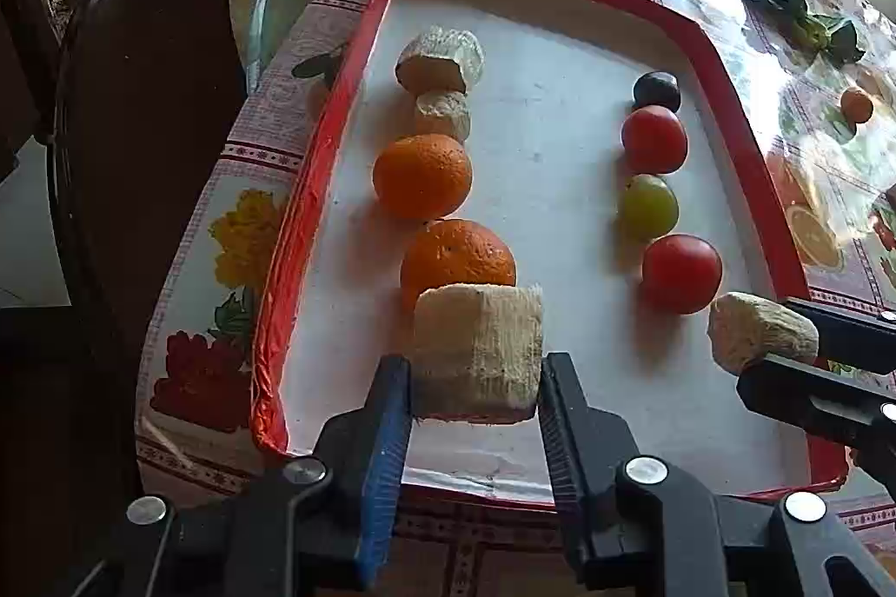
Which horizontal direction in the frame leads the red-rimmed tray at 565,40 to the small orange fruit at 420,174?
Left.

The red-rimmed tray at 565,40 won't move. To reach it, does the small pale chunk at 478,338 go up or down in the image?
Up.

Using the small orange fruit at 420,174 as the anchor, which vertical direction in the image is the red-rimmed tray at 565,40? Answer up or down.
Up.

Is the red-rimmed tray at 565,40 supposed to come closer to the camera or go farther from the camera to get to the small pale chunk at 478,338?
Closer.

